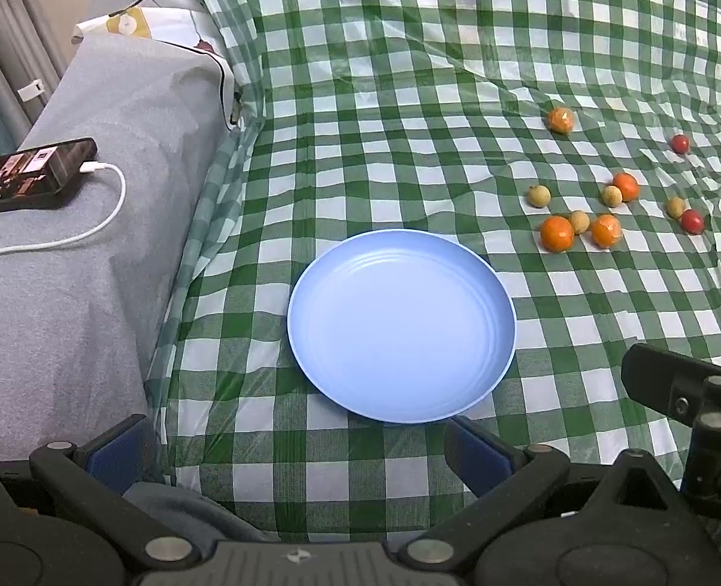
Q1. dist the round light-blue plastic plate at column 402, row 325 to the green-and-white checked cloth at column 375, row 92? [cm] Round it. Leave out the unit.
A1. 40

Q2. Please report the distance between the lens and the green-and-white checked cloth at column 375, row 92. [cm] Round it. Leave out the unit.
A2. 62

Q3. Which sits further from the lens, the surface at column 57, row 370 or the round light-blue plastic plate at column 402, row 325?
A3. round light-blue plastic plate at column 402, row 325

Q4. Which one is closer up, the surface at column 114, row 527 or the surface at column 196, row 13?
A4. surface at column 114, row 527

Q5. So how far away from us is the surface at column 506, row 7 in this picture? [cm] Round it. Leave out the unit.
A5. 57

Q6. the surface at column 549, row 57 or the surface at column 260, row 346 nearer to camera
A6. surface at column 260, row 346

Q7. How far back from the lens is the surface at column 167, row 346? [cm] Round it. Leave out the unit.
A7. 37

